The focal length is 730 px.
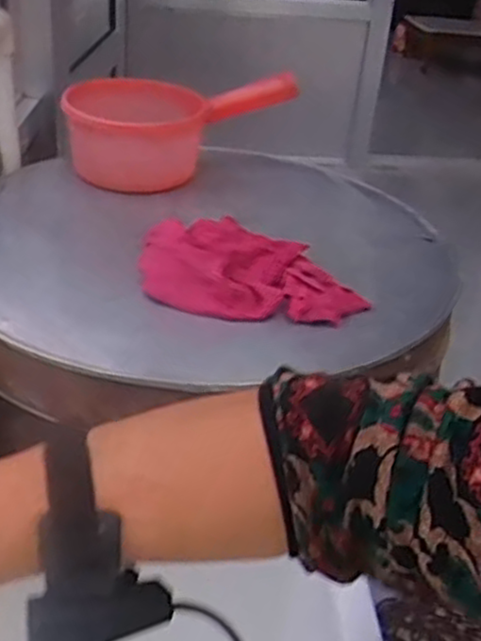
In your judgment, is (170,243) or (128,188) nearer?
(170,243)

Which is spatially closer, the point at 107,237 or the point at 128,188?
the point at 107,237

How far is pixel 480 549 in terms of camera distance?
274mm

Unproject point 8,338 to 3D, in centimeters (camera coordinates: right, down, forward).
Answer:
(-18.4, 1.4, 58.2)

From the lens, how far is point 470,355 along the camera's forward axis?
5.890 feet

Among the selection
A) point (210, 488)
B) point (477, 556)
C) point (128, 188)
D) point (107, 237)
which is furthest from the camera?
point (128, 188)

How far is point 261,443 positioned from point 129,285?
13.95 inches

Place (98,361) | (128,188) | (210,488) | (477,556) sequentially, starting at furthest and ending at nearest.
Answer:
(128,188)
(98,361)
(210,488)
(477,556)

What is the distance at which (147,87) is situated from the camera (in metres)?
0.94

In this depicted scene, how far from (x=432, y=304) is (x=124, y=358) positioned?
0.29 m

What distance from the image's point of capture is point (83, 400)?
0.57 m

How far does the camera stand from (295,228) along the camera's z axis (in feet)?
2.69

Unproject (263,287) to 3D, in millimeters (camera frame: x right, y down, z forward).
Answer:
(20, -29, 639)

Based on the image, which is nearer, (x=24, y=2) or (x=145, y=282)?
(x=145, y=282)

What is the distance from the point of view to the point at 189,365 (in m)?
0.57

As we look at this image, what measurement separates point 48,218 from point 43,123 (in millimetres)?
493

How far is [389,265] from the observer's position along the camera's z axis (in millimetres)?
755

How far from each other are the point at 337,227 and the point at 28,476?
55.4 centimetres

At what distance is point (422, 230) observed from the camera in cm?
84.0

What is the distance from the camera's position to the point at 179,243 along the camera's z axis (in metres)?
0.65

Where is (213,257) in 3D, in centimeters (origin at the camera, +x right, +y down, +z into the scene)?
(-2.4, -5.6, 65.0)

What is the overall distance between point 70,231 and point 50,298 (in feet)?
0.58

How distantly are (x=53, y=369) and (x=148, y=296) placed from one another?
11.5 cm
